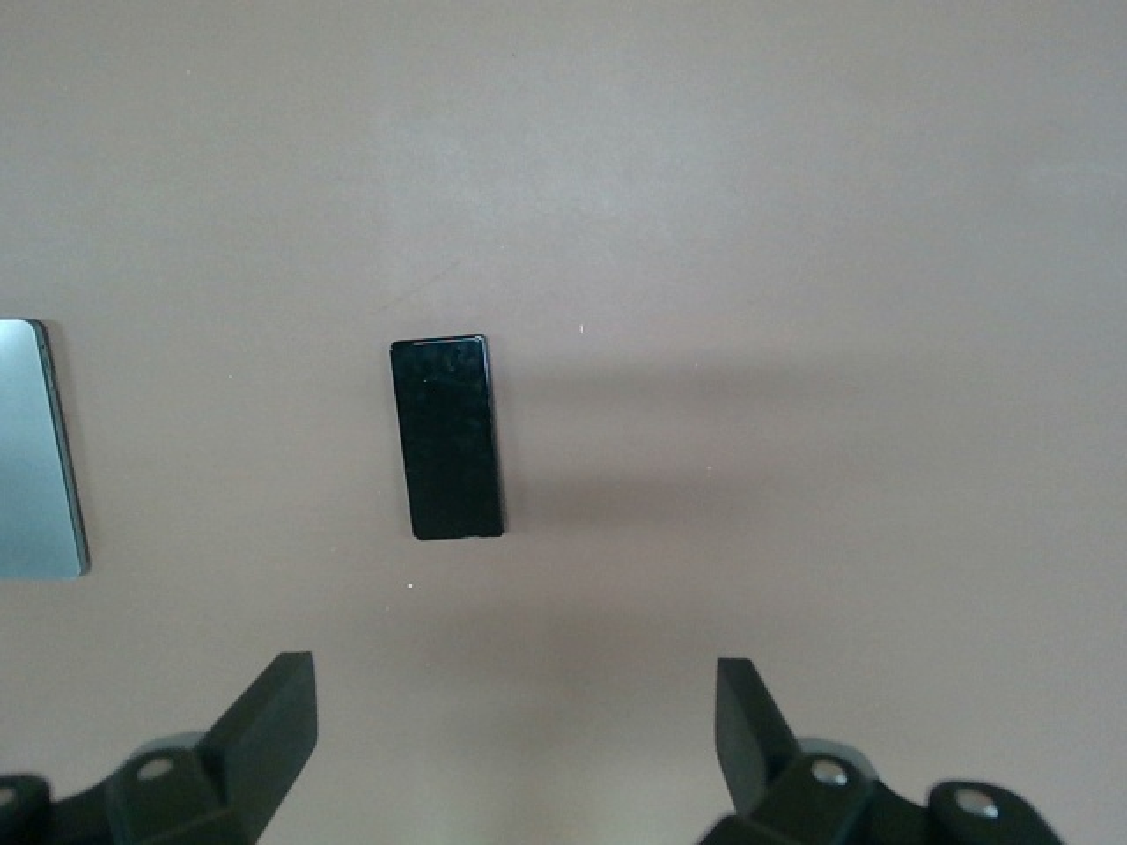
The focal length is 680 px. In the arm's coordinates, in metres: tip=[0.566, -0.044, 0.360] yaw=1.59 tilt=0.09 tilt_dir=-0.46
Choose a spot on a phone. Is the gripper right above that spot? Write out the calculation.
Phone: pixel (444, 396)
Where the gripper would land: (568, 410)
Error right in the image ≈ -0.093 m
Error up in the image ≈ 0.013 m
Image right, in the arm's axes = (cos(yaw), sin(yaw)) = (cos(1.59), sin(1.59)) = (-0.019, 1.000)
Image up, in the arm's axes = (-sin(yaw), cos(yaw)) = (-1.000, -0.019)
Move = error right · image right + error up · image up = -0.093 · (-0.019, 1.000) + 0.013 · (-1.000, -0.019) = (-0.011, -0.093) m
Target = tip + move = (0.566, -0.044) + (-0.011, -0.093) = (0.555, -0.137) m
Distance to move = √((-0.011)² + (-0.093)²) = 0.094 m
Lined up (within 0.02 m)? 0.094 ≥ 0.02, so no
